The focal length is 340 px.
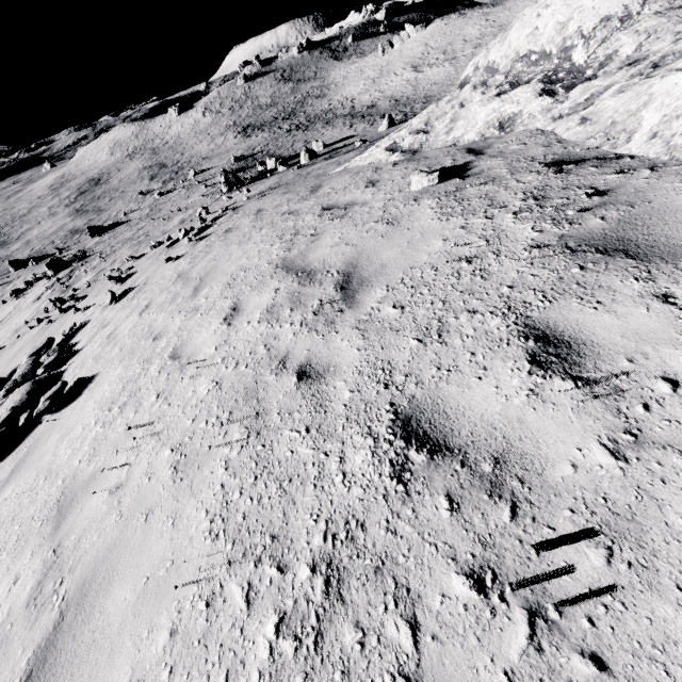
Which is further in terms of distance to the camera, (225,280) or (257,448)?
(225,280)

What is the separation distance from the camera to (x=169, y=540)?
258 centimetres

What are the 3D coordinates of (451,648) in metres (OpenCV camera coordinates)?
(0.48, 1.34, 1.49)

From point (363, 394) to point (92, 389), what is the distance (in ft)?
18.6

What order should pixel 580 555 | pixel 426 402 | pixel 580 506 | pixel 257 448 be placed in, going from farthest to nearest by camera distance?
pixel 257 448 → pixel 426 402 → pixel 580 506 → pixel 580 555

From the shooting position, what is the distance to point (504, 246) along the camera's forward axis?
335cm

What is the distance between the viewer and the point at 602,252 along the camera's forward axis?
108 inches

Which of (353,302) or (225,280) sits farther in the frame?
(225,280)

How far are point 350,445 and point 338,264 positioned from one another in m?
2.88

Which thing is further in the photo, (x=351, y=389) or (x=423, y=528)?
(x=351, y=389)

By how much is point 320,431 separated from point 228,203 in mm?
19534

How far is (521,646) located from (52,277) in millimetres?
37564

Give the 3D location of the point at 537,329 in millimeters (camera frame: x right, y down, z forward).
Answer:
(1429, -81, 2479)

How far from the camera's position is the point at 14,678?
2.45m

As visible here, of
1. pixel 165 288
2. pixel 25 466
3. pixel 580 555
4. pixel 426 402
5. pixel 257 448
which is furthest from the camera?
pixel 165 288

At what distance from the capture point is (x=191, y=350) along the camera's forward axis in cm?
492

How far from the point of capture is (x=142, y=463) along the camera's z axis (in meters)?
3.53

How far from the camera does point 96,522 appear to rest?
3.23 meters

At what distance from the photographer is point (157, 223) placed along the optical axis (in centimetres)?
3036

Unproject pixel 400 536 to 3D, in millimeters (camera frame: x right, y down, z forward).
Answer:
(329, 1088, 1897)

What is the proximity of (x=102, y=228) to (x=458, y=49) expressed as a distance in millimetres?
59448

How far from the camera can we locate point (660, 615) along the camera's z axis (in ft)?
4.25

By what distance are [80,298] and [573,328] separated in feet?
64.8
